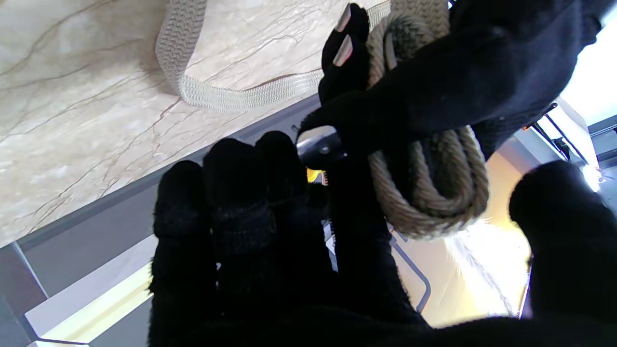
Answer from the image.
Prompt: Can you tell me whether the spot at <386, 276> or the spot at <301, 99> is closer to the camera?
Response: the spot at <386, 276>

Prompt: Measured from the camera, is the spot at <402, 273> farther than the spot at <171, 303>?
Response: yes

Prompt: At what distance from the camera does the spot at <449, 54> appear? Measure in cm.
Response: 7.6 cm

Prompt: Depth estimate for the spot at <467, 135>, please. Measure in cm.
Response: 9.4 cm

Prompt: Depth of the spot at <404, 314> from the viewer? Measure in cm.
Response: 8.8 cm

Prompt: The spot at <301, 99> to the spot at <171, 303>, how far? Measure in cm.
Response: 54.2 cm

